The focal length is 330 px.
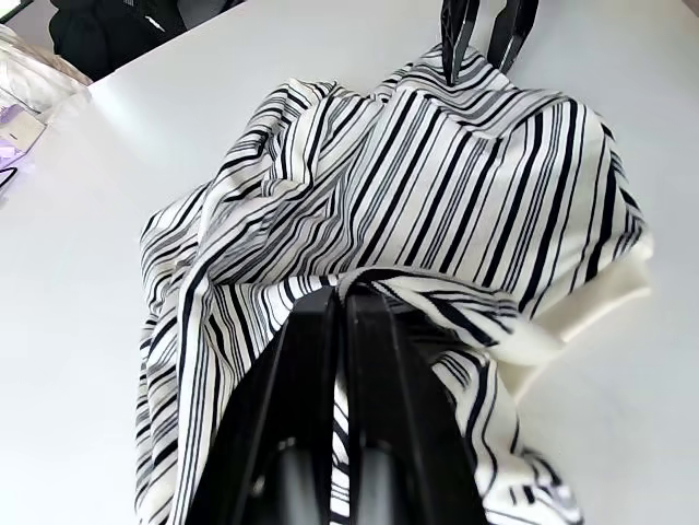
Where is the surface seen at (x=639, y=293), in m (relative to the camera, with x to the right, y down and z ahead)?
(0.119, 0.005, 0.136)

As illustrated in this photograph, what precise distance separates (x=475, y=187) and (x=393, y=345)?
0.473 feet

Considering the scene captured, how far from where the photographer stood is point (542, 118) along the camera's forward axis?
0.194 meters

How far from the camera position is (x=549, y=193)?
0.169 metres

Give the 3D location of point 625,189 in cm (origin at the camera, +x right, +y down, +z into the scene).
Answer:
(13.1, -4.4, 15.8)

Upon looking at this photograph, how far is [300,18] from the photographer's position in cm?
43.8

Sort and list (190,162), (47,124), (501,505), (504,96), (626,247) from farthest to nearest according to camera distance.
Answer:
(47,124), (190,162), (504,96), (626,247), (501,505)

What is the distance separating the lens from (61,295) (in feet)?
0.958

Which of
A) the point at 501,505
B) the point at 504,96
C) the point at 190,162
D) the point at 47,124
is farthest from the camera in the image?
the point at 47,124

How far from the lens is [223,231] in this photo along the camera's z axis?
7.79 inches

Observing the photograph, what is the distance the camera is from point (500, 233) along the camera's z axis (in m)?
0.168

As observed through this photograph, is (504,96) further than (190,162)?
No

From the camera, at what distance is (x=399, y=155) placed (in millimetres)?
206

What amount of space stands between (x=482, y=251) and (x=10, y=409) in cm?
34.4

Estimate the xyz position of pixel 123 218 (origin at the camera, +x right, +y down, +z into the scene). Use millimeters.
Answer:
(-225, -63, 327)

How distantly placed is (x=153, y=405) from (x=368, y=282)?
0.134m

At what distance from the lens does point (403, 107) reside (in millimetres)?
220

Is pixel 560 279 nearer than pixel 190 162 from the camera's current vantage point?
Yes

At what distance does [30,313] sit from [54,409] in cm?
13.5

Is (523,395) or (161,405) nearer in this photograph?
(523,395)

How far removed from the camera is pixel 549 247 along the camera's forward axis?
15.6 centimetres

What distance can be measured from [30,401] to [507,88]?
1.288 ft

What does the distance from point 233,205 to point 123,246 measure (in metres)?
0.160
